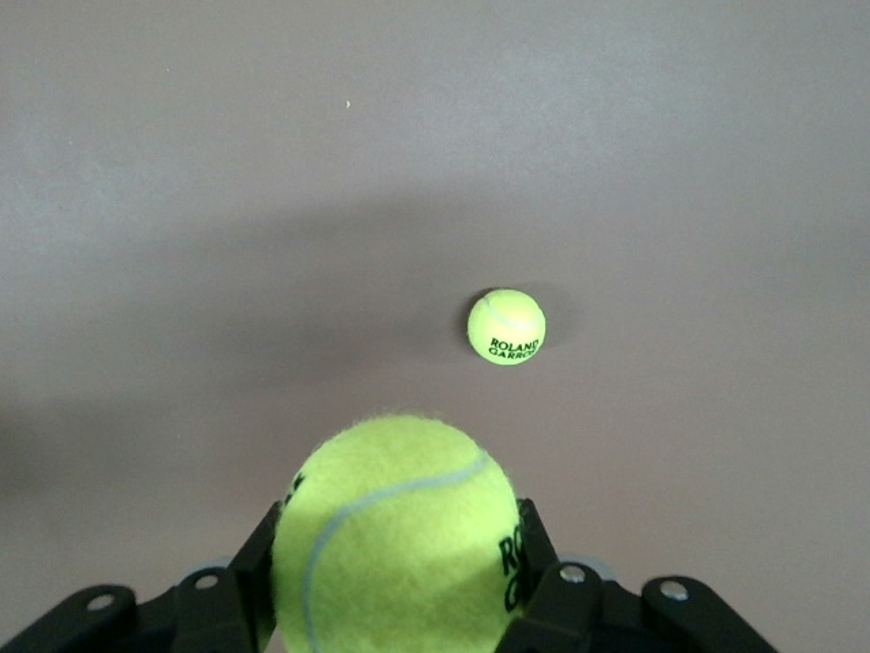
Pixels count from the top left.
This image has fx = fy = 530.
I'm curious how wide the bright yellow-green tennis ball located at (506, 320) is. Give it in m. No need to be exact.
The bright yellow-green tennis ball located at (506, 320): about 0.06 m.
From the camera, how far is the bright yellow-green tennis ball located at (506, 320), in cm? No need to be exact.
I'd say 44 cm.
